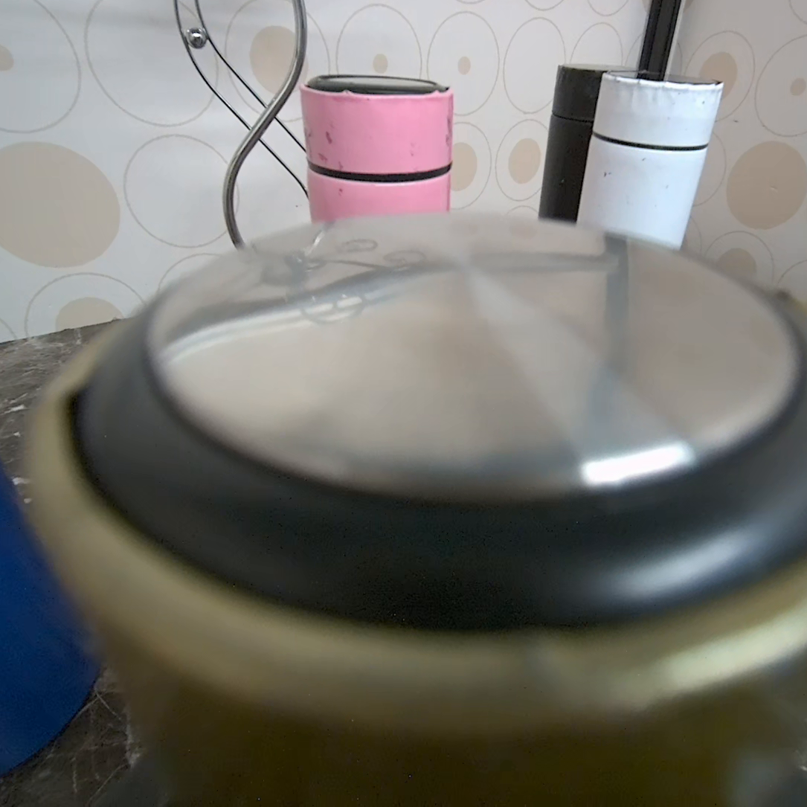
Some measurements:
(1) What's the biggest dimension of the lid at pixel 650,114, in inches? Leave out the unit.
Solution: 2.4
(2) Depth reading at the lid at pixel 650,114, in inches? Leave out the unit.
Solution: 10.0
